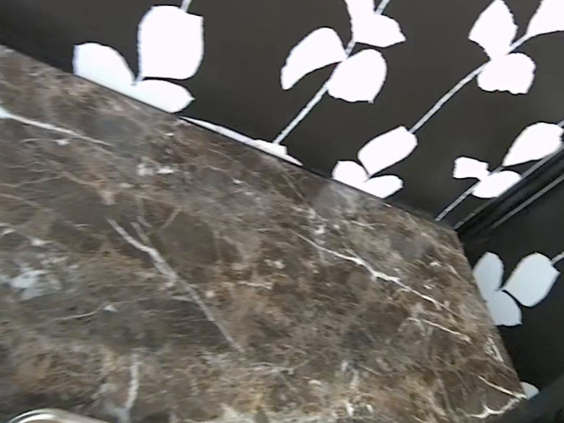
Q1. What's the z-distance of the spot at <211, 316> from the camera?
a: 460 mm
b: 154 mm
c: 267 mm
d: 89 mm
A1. a

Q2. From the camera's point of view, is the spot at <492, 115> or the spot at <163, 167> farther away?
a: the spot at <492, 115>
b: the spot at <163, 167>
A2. a

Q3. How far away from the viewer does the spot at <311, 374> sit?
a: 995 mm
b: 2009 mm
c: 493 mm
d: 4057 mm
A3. c

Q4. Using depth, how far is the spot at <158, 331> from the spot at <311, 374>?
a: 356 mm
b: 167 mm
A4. b

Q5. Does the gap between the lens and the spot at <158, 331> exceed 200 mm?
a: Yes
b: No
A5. a

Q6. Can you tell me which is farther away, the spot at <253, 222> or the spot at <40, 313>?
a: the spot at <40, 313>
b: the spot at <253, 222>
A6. b

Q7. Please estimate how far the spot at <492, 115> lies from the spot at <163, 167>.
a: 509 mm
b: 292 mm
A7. a

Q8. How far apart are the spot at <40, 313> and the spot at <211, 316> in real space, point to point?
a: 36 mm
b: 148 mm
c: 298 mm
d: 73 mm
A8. b

